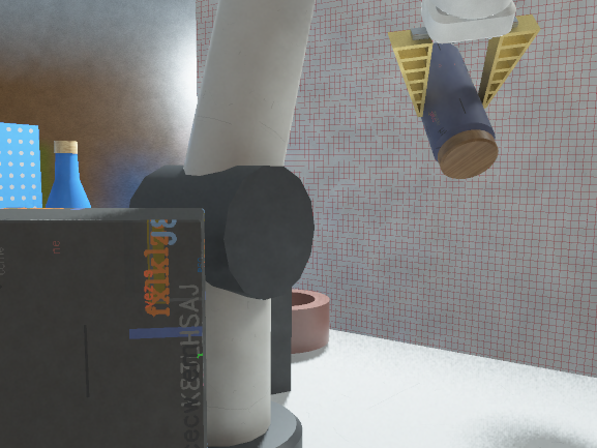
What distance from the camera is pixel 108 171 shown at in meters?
2.817

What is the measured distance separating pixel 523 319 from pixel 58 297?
77.4 centimetres

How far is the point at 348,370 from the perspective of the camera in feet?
1.782

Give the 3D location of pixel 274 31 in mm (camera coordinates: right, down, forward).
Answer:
(-13, -110, 327)

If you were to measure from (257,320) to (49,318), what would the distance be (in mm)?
140

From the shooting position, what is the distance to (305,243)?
337 millimetres

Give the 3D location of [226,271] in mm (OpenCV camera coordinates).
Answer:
(-37, 25, 292)

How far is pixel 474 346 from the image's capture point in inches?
34.73

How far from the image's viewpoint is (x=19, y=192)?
0.992 metres

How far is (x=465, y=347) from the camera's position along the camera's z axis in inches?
35.08

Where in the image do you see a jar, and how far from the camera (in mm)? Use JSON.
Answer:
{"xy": [456, 117], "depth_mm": 532}

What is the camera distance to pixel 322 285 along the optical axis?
103.8 cm

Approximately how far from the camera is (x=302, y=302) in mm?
674
